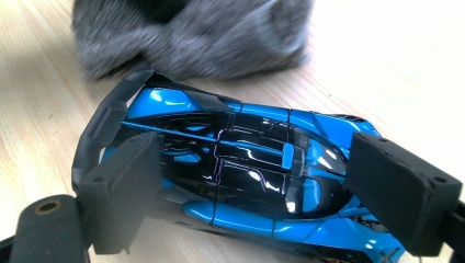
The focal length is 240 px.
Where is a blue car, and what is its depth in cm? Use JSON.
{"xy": [253, 157], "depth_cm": 9.7}
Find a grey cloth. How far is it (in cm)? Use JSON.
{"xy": [228, 38], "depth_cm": 14.2}
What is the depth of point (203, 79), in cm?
16.1
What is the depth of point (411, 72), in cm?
16.2
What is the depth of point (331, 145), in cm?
9.9
